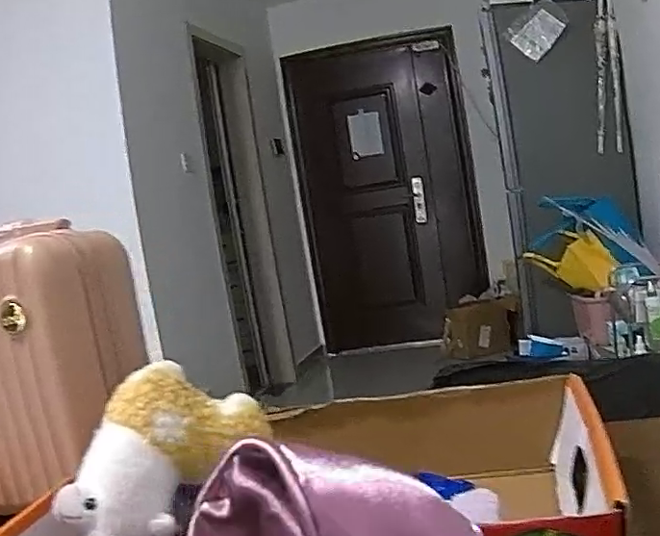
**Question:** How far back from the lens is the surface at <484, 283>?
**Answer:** 4.79 metres.

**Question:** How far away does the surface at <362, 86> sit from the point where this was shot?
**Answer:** 4.83 metres.

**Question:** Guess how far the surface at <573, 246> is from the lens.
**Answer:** 2.58 metres.

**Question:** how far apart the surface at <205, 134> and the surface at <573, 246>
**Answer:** 2.14 metres.

